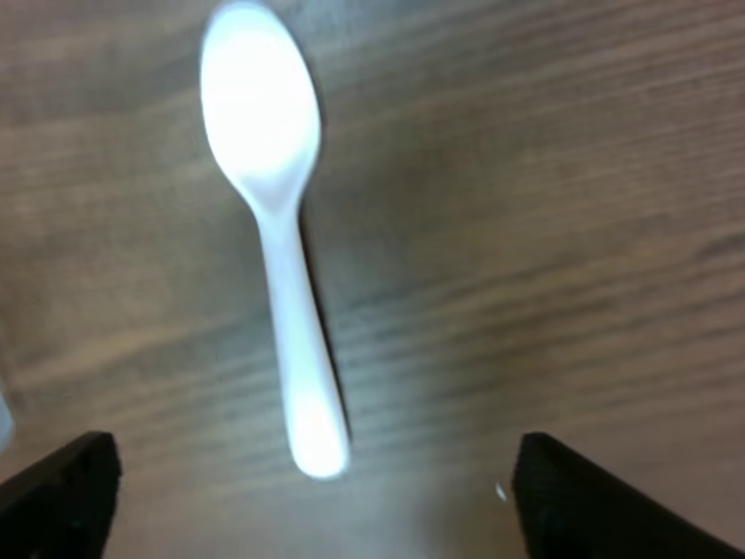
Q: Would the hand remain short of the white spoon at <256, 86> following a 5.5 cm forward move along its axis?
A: Yes.
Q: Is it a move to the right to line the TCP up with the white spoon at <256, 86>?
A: No.
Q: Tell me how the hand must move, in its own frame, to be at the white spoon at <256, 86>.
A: 1.5 cm left, 6.1 cm up and 7.9 cm forward.
